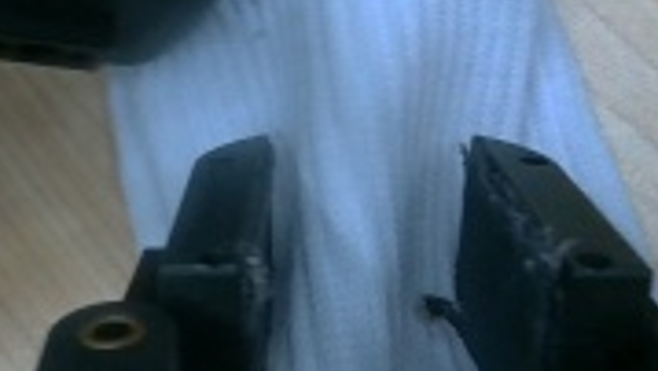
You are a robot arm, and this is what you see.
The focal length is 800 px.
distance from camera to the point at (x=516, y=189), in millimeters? 82 millimetres
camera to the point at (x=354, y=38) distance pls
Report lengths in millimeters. 98 millimetres
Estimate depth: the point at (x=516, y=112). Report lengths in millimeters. 104 millimetres
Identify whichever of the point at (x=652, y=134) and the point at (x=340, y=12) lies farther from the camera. the point at (x=652, y=134)
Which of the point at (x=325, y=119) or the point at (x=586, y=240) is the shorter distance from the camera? the point at (x=586, y=240)
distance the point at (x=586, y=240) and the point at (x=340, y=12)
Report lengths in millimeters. 43 millimetres
